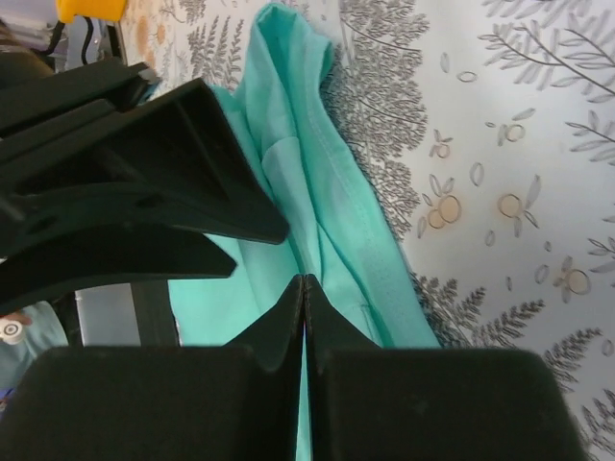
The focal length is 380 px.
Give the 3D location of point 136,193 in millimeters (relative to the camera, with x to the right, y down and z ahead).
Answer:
(-52, -13, 114)

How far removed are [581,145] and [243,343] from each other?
122 mm

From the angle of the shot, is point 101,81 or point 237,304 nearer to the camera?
point 101,81

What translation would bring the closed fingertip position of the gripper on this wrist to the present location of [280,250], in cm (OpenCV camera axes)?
(-1.4, -1.1, 5.8)

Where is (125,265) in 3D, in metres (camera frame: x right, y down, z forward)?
(-0.081, 0.014, 0.167)

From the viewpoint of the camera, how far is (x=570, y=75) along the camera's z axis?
0.12 m

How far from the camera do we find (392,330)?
0.576ft

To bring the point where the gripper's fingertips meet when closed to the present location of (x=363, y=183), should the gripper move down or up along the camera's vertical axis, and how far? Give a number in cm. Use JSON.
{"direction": "up", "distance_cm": 4.4}

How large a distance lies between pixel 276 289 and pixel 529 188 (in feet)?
0.42

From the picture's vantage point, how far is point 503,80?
138 mm

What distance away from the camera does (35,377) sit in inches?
1.27

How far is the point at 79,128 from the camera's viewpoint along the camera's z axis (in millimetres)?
106

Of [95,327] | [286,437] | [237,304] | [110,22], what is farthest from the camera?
[95,327]

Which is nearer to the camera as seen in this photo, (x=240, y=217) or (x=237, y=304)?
(x=240, y=217)

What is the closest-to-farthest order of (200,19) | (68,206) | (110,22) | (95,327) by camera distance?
(68,206) < (200,19) < (110,22) < (95,327)

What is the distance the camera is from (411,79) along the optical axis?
0.543ft

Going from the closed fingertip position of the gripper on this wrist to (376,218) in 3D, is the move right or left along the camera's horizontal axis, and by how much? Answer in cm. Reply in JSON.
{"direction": "right", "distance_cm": 3.4}

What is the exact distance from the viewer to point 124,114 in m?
0.12

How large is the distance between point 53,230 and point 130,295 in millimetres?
451

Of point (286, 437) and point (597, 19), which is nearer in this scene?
point (286, 437)

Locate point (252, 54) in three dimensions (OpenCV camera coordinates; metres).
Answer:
(-0.031, -0.101, 0.210)

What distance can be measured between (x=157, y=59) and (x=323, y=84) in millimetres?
253

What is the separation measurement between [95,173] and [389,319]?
13.4 centimetres

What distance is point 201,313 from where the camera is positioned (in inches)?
10.95

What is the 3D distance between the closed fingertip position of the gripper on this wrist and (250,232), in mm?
35

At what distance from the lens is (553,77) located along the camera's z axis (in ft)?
0.41
